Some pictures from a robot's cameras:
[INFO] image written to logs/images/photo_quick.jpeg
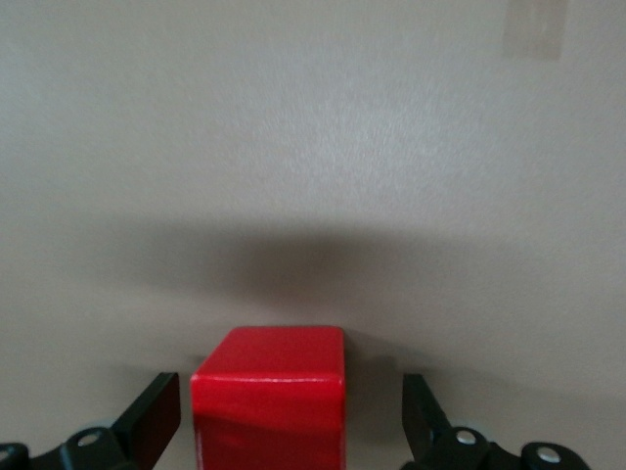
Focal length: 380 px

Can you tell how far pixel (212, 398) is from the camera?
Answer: Depth: 12.2 cm.
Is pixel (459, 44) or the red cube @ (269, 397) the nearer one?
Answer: Looks like the red cube @ (269, 397).
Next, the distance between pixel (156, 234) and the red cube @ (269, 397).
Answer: Best guess: 8.5 cm.
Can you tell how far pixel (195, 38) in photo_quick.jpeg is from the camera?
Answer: 15.3 cm from the camera.
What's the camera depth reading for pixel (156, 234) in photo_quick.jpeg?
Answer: Its depth is about 16.3 cm.
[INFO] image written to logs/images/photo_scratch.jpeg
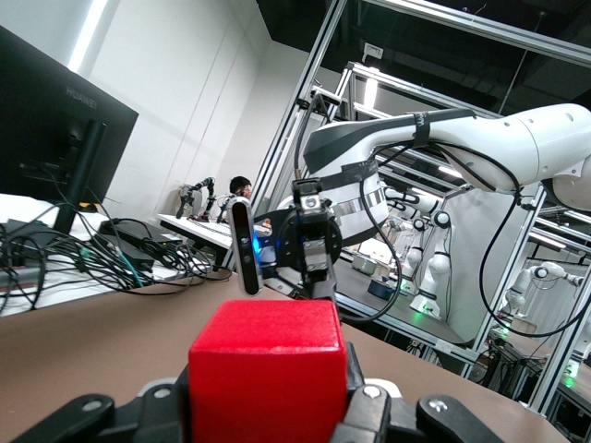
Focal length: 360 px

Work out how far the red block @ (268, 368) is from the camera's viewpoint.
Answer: It's about 11.0 cm away.
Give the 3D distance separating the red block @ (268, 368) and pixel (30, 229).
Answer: It's about 88.1 cm.
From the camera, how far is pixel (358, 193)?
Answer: Around 46.4 cm.
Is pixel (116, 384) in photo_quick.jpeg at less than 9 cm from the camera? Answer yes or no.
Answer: no
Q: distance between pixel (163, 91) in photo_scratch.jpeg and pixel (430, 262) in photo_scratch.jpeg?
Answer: Roughly 291.2 cm.
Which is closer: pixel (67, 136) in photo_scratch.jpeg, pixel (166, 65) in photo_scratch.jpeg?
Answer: The nearer one is pixel (67, 136) in photo_scratch.jpeg.
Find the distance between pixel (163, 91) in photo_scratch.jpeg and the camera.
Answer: The camera is 348.2 cm from pixel (163, 91) in photo_scratch.jpeg.
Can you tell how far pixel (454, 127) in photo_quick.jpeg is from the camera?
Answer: Estimated at 15.2 cm.
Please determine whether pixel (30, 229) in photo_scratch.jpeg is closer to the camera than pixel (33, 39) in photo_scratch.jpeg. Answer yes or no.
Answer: yes
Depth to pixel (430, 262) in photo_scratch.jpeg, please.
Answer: Around 236.4 cm.
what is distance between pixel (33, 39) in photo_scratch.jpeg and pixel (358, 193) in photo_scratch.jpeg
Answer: ~272.2 cm
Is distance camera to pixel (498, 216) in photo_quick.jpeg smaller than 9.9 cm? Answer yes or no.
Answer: no
